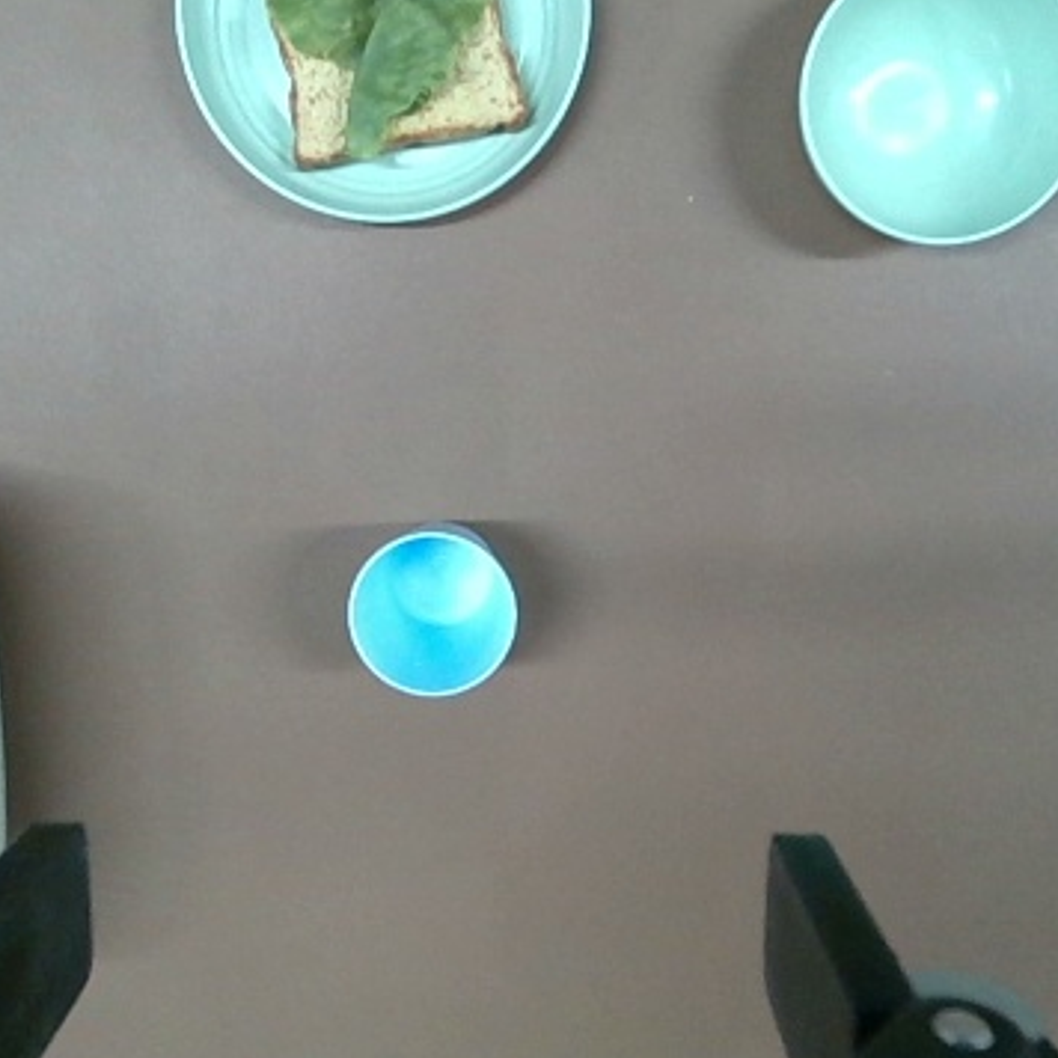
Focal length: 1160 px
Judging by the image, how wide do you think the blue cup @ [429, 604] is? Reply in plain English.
83 mm or so.

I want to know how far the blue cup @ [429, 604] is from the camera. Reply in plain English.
The camera is 598 mm from the blue cup @ [429, 604].

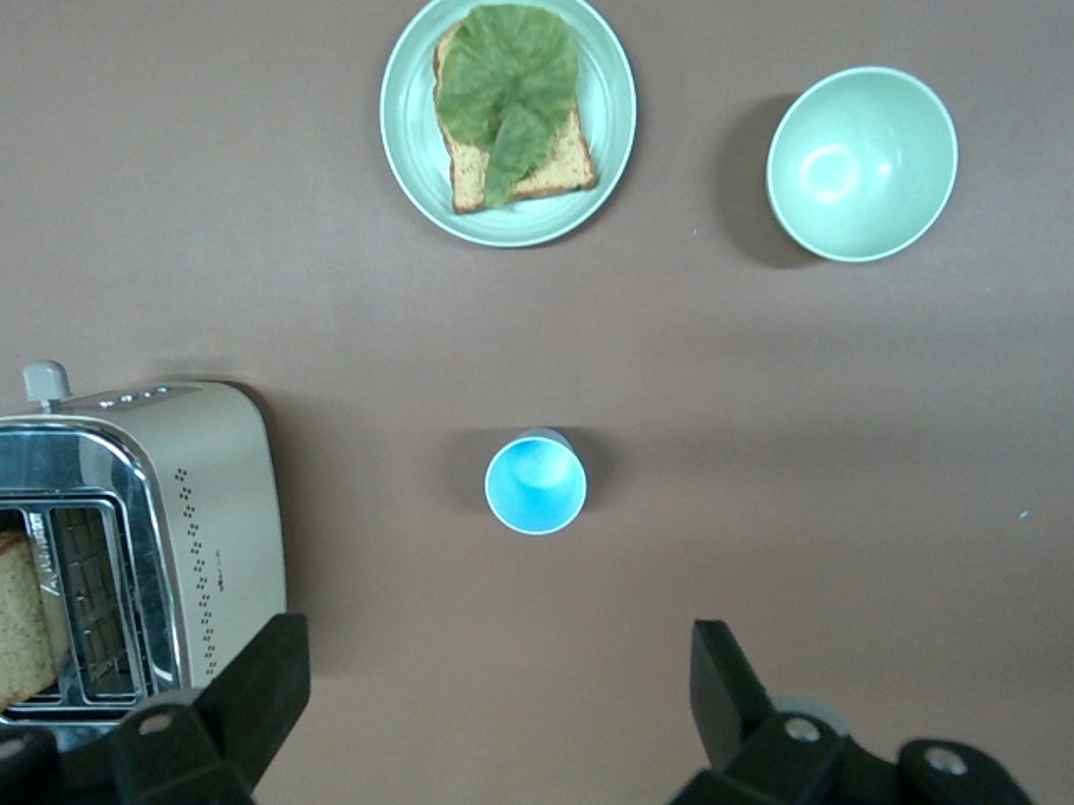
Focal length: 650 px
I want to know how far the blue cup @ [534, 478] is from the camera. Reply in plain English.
The camera is 565 mm from the blue cup @ [534, 478].

